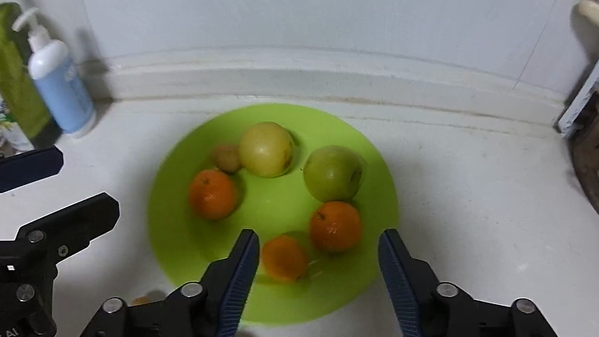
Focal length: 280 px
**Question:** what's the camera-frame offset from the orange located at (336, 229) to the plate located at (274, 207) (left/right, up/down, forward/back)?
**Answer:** left by 2.0 inches, then up by 0.3 inches, then forward by 1.8 inches

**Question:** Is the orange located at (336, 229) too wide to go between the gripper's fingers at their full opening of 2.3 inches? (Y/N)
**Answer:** N

